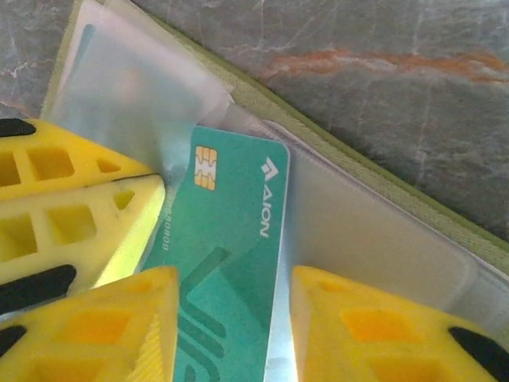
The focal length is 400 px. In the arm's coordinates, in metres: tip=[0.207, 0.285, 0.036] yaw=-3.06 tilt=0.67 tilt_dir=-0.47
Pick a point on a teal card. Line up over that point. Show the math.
Teal card: at (230, 191)
Spot straight below the gripper: (255, 270)
Offset right in the image ≈ -0.008 m
Offset up in the image ≈ 0.020 m
Image right, in the arm's axes = (cos(yaw), sin(yaw)) = (cos(-3.06), sin(-3.06)) = (-0.997, -0.082)
Image up, in the arm's axes = (-sin(yaw), cos(yaw)) = (0.082, -0.997)
Move = offset right * image right + offset up * image up = -0.008 * (-0.997, -0.082) + 0.020 * (0.082, -0.997) = (0.010, -0.019) m
New position = tip + move = (0.207, 0.285) + (0.010, -0.019) = (0.217, 0.266) m
Length of the move = sqrt(0.010^2 + (-0.019)^2) = 0.021 m
Lined up to begin with (within 0.02 m)? 0.021 >= 0.02, so no
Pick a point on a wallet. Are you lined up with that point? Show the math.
Wallet: at (371, 232)
Spot straight below the gripper: (255, 270)
Offset right in the image ≈ 0.027 m
Offset up in the image ≈ 0.013 m
Image right, in the arm's axes = (cos(yaw), sin(yaw)) = (cos(-3.06), sin(-3.06)) = (-0.997, -0.082)
Image up, in the arm's axes = (-sin(yaw), cos(yaw)) = (0.082, -0.997)
Move = offset right * image right + offset up * image up = 0.027 * (-0.997, -0.082) + 0.013 * (0.082, -0.997) = (-0.026, -0.015) m
New position = tip + move = (0.207, 0.285) + (-0.026, -0.015) = (0.181, 0.270) m
Length of the move = sqrt((-0.026)^2 + (-0.015)^2) = 0.030 m
Lined up (within 0.02 m)? 0.030 >= 0.02, so no
